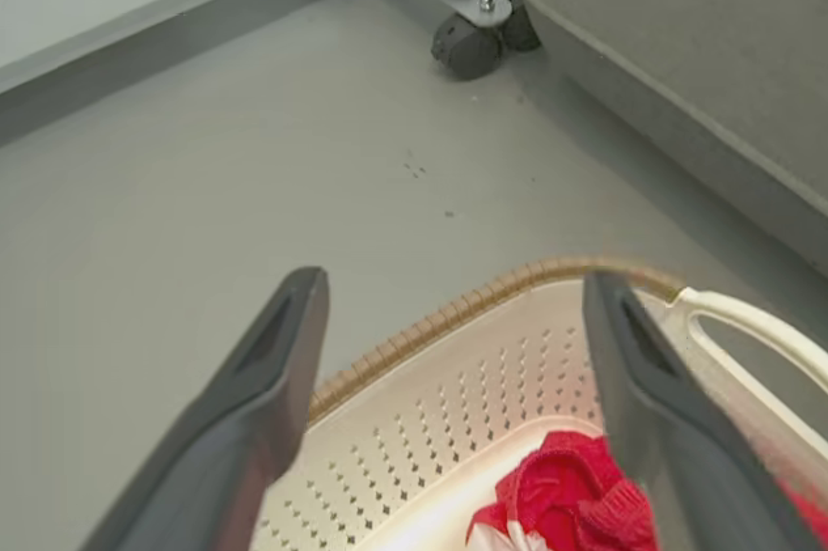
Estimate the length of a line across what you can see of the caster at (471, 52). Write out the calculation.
Physical span: about 6.3 cm
Opposite edges: (433, 35), (497, 64)
Apparent span = sqrt((497 - 433)^2 + (64 - 35)^2) = 70 px
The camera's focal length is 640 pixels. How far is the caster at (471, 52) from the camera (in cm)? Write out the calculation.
Distance = focal length * physical span / apparent span = 640 * 6.3 / 70 = 57.6 cm
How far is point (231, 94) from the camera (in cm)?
59.1
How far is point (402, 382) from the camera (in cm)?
28.9
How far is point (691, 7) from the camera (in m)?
0.36
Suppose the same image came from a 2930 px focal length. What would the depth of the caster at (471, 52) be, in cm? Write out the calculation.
Distance = focal length * physical span / apparent span = 2930 * 6.3 / 70 = 263.7 cm
